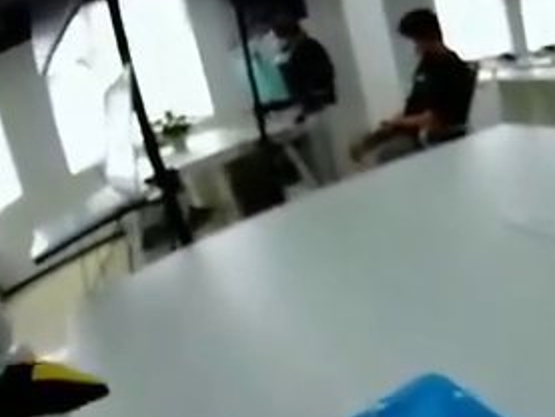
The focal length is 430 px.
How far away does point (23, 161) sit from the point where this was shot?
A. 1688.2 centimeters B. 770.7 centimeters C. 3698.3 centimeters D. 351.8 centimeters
D.
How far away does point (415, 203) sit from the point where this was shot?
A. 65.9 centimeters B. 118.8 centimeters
A.
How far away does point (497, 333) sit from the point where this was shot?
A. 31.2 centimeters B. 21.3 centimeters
A.
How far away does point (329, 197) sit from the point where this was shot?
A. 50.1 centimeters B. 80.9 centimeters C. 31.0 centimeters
B.
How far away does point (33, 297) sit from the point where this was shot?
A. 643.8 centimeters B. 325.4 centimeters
B.
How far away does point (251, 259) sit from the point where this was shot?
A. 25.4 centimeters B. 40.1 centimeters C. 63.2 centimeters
C.
